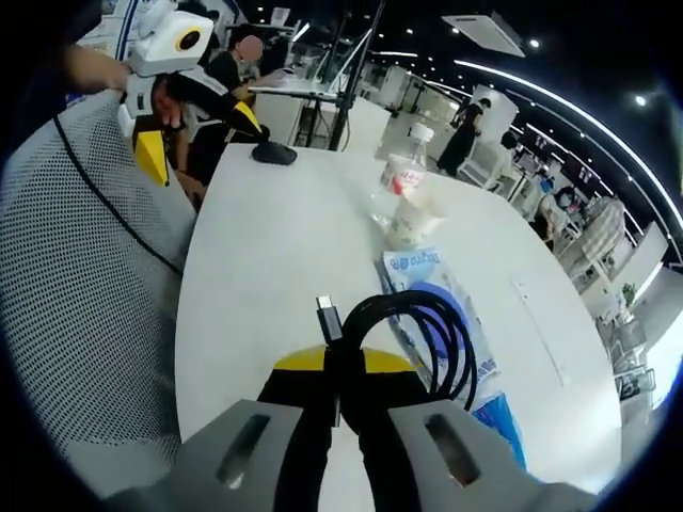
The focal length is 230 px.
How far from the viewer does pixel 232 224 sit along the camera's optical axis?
0.284m

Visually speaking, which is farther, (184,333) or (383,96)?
(383,96)

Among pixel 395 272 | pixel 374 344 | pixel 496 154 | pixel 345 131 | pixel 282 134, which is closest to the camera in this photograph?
pixel 374 344

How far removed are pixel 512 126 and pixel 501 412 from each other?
19.642 ft

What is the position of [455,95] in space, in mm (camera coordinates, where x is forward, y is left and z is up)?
(4094, -2715, 3855)

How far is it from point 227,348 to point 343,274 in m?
0.161

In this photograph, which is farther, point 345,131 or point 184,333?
point 345,131

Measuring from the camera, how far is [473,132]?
2.626 metres

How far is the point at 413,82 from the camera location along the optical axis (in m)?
4.294

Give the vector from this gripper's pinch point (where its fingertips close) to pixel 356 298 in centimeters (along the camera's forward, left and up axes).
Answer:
(13.3, -0.3, 0.1)

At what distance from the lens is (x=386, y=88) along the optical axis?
450.7cm

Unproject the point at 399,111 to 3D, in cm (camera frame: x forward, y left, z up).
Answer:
(477.5, -137.4, 352.5)

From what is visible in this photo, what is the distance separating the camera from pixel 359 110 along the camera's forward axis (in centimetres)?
170.3

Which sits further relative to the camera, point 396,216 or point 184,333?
point 396,216

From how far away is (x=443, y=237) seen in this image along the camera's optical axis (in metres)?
0.424

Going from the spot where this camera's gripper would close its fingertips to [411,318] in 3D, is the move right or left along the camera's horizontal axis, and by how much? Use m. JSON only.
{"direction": "right", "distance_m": 0.069}

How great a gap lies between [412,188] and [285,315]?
0.848ft

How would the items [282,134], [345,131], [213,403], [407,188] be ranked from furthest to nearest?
[345,131]
[282,134]
[407,188]
[213,403]

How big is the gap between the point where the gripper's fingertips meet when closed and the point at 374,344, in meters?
0.107

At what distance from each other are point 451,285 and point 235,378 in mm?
297

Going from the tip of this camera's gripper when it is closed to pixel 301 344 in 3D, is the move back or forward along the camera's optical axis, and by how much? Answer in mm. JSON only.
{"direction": "forward", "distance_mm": 74}

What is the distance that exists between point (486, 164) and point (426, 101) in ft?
10.924

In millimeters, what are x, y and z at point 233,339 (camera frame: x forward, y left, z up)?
(182, 104, -82)

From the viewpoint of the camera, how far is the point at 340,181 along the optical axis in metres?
0.456

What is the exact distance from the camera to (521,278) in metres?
0.422

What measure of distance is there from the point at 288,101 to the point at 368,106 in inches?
28.56

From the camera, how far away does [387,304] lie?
139 mm
